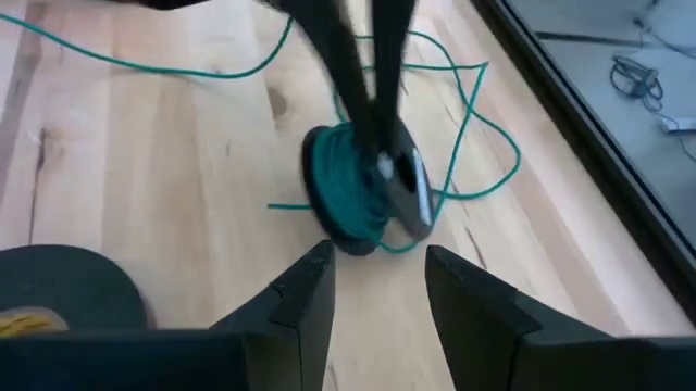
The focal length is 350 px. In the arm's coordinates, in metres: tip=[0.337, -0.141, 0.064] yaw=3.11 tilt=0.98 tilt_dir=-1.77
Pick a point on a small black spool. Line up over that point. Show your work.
Small black spool: at (347, 194)
Spot straight below the gripper: (337, 316)
Gap right in the image ~ -0.004 m
Gap up in the image ~ 0.044 m
Image right, in the arm's axes = (cos(yaw), sin(yaw)) = (cos(3.11), sin(3.11)) = (-1.000, 0.032)
Image up, in the arm's axes = (-sin(yaw), cos(yaw)) = (-0.032, -1.000)
Move = gap right * image right + gap up * image up = -0.004 * (-1.000, 0.032) + 0.044 * (-0.032, -1.000) = (0.003, -0.044) m
New position = tip + move = (0.337, -0.141) + (0.003, -0.044) = (0.340, -0.185) m
Length of the move = sqrt(0.003**2 + (-0.044)**2) = 0.044 m
Already lined up (within 0.02 m)? 0.044 >= 0.02, so no
